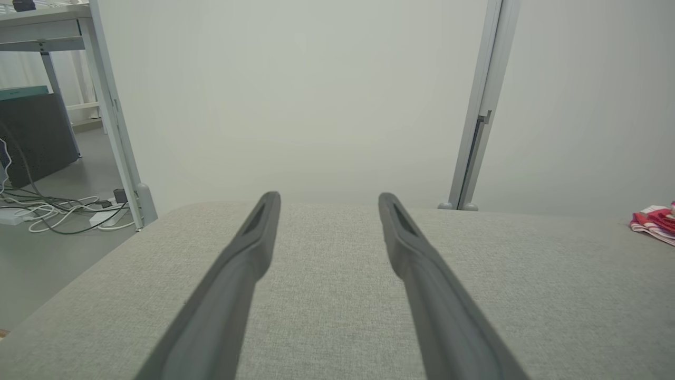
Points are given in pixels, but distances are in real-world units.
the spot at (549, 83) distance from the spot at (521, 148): 16.5 centimetres.
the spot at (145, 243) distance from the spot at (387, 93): 58.6 centimetres.
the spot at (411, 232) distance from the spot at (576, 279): 33.3 centimetres.
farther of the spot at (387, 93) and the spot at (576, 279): The spot at (387, 93).
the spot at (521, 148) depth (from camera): 67.3 centimetres.
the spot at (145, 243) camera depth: 37.3 centimetres.
